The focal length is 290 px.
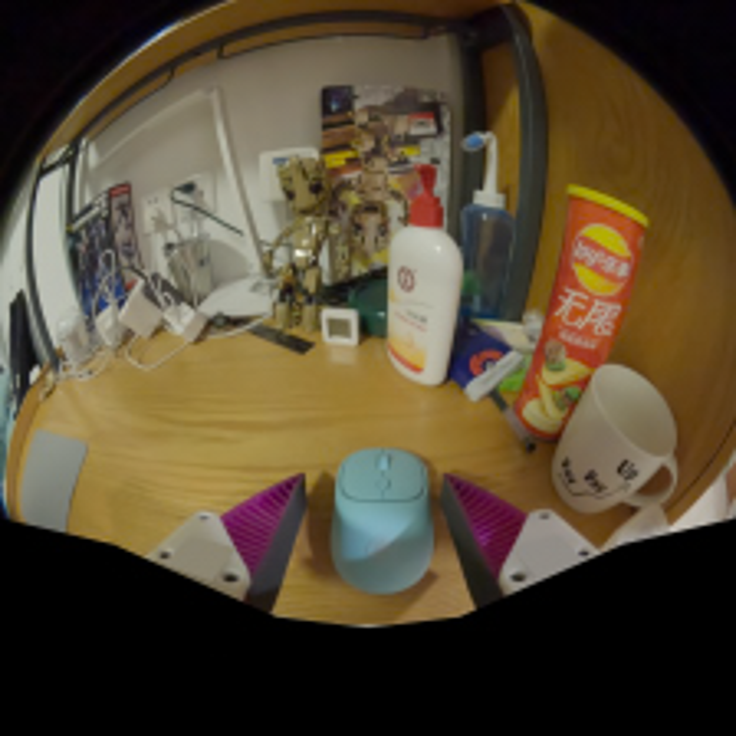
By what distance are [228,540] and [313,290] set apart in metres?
0.314

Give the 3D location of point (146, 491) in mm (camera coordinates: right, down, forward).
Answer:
(-199, 111, 178)

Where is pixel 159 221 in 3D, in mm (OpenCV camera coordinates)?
(-404, -280, 384)

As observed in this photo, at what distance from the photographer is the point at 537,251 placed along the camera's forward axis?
289 mm

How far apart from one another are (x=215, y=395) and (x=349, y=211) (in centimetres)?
31.3

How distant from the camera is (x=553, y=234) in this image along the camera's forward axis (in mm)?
253

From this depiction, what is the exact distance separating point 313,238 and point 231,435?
0.266 m

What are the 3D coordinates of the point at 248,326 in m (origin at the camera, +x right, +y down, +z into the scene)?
(-0.168, -0.056, 0.374)

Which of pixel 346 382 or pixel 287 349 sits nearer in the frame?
pixel 346 382

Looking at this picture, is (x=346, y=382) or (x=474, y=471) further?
(x=346, y=382)

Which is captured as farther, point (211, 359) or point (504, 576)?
point (211, 359)

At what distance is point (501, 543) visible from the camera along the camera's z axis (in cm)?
8.3

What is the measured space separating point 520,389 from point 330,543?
0.208 meters

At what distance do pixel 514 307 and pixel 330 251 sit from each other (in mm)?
264

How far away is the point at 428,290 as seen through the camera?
22.3cm

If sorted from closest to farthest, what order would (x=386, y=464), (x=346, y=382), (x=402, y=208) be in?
(x=386, y=464) → (x=346, y=382) → (x=402, y=208)

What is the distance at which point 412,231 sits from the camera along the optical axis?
212 mm

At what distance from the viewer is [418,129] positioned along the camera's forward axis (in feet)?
0.997

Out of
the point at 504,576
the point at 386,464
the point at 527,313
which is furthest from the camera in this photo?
the point at 527,313

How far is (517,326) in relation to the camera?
33.5 cm

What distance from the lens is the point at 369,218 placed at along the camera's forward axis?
0.392 m

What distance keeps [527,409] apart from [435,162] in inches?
14.25

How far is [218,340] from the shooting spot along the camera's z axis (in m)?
0.366
